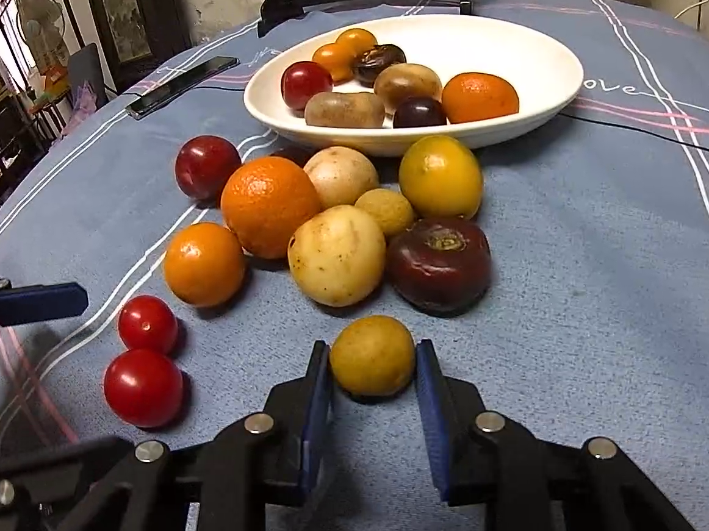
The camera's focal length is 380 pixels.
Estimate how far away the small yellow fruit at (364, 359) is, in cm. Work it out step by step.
Actual span ≈ 2.6 cm
Edge pixels: (331, 362), (415, 356)
Span in the image = √((415 − 331)² + (362 − 356)²) = 84 px
Distance = focal length × actual span / span in the image = 380 × 2.6 / 84 = 11.8 cm
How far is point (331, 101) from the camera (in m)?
0.193
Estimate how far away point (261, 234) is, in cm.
15.1
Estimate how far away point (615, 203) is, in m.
0.163
